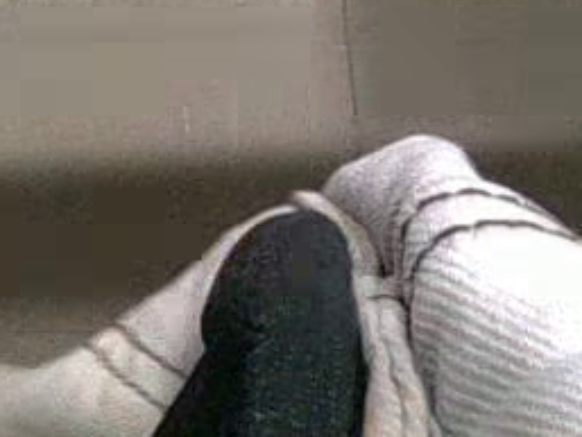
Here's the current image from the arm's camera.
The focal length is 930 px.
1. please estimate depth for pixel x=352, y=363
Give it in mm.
69 mm.
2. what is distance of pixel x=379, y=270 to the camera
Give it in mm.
90 mm.
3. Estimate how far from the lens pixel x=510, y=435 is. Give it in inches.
2.4 in.
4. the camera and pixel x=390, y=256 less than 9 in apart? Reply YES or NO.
YES.
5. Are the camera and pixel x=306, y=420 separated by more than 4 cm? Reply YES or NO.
YES.
